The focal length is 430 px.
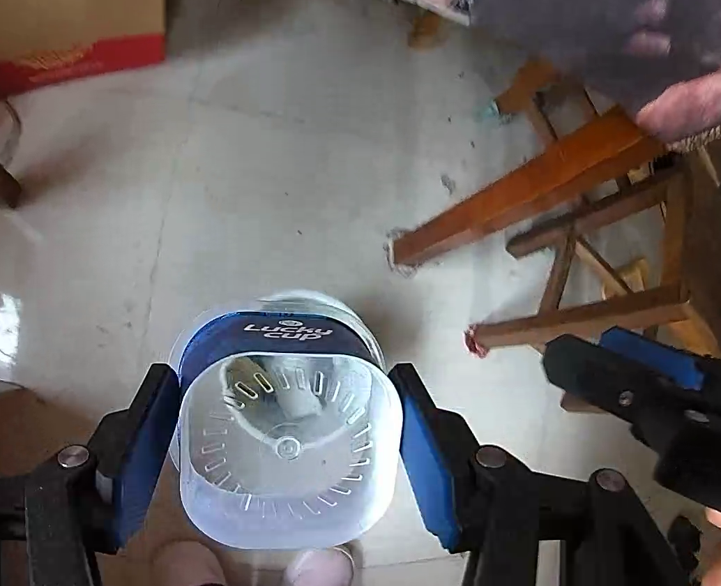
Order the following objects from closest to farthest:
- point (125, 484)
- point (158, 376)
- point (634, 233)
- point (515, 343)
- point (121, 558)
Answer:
point (125, 484)
point (158, 376)
point (121, 558)
point (515, 343)
point (634, 233)

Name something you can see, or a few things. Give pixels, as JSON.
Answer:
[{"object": "clear plastic cup", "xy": [290, 465]}]

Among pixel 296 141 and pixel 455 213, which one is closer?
pixel 455 213

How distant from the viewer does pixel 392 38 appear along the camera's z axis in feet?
2.523

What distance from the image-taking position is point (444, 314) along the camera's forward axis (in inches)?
28.50

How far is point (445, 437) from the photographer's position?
0.097 meters

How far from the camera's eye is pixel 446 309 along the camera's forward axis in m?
0.727

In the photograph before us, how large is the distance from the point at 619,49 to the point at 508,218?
0.322m

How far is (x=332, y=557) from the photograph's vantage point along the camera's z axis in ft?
1.844

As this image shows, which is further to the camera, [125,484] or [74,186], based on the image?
[74,186]

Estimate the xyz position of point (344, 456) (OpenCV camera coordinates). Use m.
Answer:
(-0.003, 0.045, 0.114)

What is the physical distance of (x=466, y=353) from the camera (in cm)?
73.3

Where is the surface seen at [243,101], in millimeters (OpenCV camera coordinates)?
(-180, -309, 625)

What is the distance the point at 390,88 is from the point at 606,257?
0.664m

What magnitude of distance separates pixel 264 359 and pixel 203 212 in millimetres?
527

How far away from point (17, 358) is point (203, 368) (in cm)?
54.8

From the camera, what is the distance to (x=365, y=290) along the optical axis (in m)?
0.671

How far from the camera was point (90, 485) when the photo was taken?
70 millimetres
